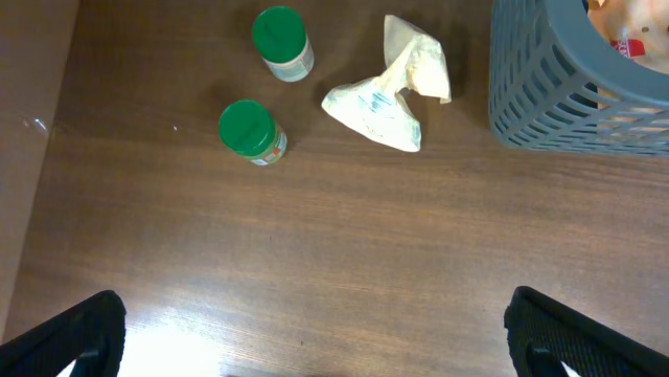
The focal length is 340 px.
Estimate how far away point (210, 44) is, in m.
0.530
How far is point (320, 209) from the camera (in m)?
0.470
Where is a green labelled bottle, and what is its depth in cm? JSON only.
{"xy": [252, 134], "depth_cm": 40.9}
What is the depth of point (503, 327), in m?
0.421
